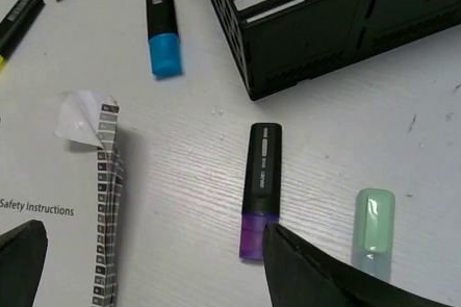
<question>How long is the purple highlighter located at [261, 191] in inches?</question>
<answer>4.2 inches.</answer>
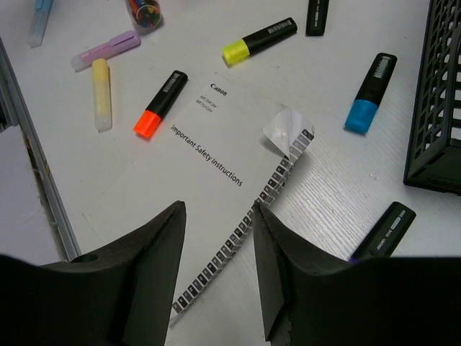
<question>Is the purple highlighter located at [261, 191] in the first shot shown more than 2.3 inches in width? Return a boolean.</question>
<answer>False</answer>
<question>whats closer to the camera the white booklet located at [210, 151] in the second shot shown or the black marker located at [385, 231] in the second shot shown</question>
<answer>The black marker.</answer>
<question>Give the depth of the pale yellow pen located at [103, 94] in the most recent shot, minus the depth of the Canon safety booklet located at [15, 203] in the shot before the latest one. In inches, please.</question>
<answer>2.2 inches.</answer>
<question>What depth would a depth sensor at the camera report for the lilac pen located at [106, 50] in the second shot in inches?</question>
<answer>17.3 inches.</answer>
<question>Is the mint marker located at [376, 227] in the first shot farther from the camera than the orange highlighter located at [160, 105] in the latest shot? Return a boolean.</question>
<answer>False</answer>
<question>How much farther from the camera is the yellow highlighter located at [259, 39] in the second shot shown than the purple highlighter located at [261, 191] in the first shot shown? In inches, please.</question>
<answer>3.1 inches.</answer>
